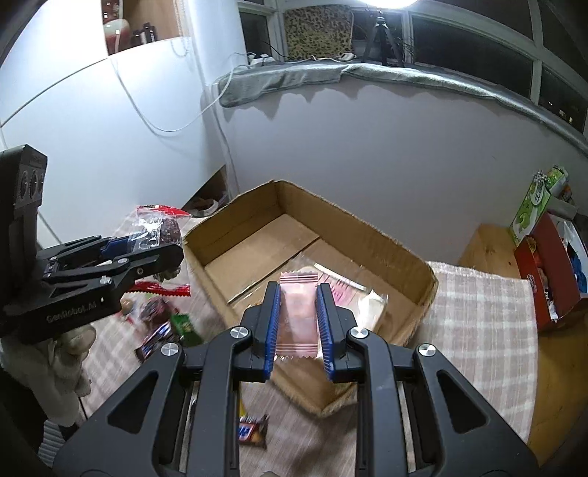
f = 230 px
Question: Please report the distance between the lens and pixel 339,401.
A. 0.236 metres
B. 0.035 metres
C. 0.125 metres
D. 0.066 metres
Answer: C

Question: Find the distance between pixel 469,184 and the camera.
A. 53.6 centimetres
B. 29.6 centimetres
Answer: A

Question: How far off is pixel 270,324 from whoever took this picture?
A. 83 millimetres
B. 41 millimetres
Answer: A

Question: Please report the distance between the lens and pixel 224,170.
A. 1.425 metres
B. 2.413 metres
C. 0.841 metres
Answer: C

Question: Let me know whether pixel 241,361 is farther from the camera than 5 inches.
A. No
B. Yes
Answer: A

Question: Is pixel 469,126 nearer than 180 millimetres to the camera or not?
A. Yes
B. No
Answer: B

